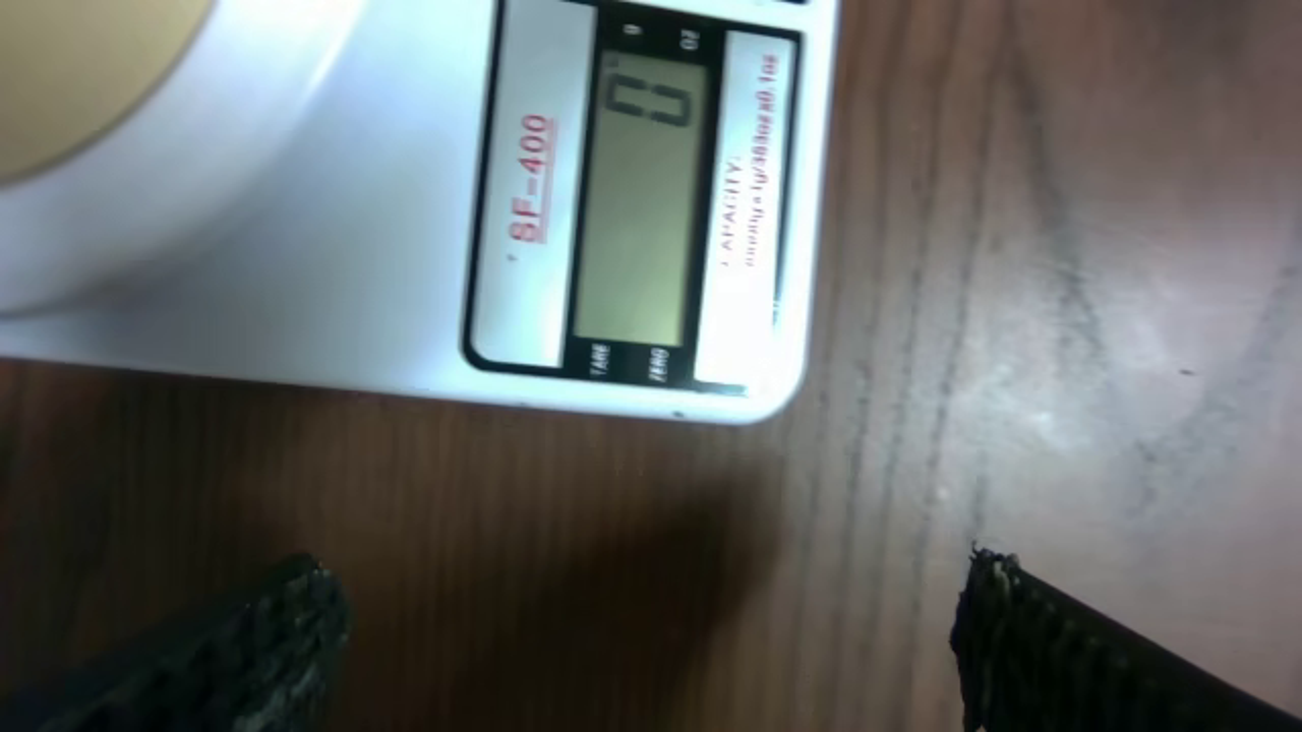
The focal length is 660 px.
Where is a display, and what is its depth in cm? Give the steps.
Pixel: (643, 159)
Edges: (628, 340), (655, 60)
Apparent size = √((655 - 628)² + (340 - 60)²) = 281 px
True size ≈ 5.1 cm
Distance from the camera = focal length × true size / apparent size = 660 × 5.1 / 281 = 12.0 cm
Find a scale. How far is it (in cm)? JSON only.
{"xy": [454, 200], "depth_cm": 11.5}
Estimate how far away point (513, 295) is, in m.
0.117
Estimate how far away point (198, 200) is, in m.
0.100
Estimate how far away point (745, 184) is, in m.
0.123
